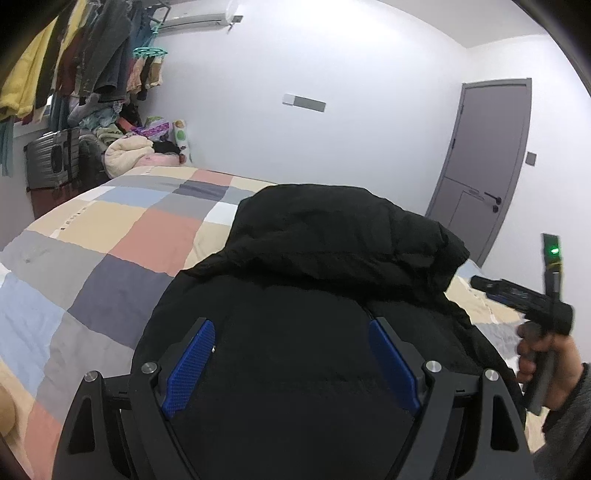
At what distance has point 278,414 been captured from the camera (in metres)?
0.165

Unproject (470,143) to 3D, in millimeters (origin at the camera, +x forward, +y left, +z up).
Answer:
(1278, -1495, 964)

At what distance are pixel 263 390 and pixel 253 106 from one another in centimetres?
192.5

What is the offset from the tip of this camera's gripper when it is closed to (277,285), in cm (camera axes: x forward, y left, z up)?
(20.2, 2.2, -0.5)

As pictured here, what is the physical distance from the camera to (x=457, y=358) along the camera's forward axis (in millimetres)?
252

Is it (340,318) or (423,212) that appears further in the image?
(423,212)

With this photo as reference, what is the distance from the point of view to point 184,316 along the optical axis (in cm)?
23.9

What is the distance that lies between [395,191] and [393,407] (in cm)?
202.5

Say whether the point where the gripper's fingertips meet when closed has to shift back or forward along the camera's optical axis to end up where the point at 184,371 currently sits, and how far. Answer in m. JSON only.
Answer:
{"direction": "back", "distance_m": 0.055}

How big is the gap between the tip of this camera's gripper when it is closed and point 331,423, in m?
0.121

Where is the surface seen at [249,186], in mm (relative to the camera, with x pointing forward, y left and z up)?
(888, 177, 293)

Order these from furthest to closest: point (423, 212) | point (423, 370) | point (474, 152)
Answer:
point (423, 212) → point (474, 152) → point (423, 370)

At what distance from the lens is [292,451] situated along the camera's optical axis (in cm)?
13.3

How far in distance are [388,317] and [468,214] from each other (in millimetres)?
1639

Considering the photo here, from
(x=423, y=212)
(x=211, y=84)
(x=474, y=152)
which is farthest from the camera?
(x=423, y=212)

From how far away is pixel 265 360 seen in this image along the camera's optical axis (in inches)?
8.65

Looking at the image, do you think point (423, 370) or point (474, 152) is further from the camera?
point (474, 152)

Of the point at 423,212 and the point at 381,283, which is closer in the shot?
the point at 381,283

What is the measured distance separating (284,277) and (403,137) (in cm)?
191.0

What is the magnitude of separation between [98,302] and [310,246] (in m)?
0.354

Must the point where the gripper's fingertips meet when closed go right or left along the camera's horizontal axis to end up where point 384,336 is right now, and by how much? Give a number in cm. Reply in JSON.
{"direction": "right", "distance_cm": 4.2}

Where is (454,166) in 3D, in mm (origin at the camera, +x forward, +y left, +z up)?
(1513, -1432, 807)

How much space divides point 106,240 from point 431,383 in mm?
557

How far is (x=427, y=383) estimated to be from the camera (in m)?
0.064

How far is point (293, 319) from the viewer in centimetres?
27.9

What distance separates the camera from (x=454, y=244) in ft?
1.144

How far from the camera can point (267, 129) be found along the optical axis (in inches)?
64.47
